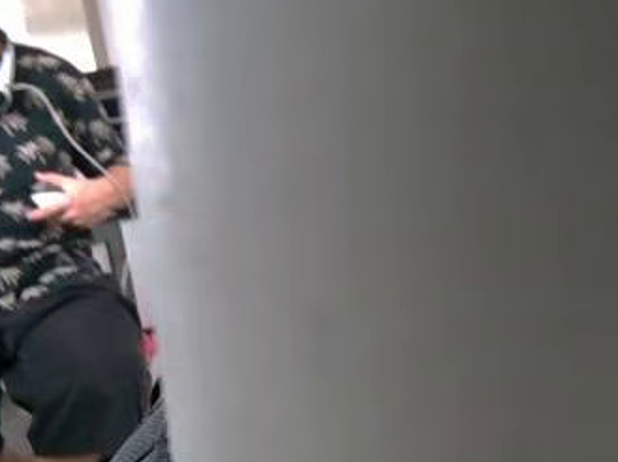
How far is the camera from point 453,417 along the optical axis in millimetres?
50

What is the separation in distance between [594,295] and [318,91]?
0.021 meters

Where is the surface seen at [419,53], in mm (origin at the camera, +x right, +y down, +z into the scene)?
(6, -10, 44)

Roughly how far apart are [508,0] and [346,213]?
1.6 centimetres

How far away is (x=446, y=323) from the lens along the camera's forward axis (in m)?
0.048

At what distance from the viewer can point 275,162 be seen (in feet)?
0.161

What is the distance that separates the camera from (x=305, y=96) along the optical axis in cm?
4.7

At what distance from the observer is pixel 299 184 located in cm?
4.9

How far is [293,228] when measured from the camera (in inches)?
1.95

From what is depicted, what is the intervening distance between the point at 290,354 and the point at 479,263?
1.5 cm

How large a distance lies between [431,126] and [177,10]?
0.018 m

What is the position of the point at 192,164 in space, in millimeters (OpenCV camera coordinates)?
(-8, -4, 52)

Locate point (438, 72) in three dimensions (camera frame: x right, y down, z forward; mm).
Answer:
(7, -9, 44)

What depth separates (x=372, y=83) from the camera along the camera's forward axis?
4.5 centimetres

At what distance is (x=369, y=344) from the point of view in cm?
5.0

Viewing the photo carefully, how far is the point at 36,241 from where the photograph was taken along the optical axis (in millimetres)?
1573
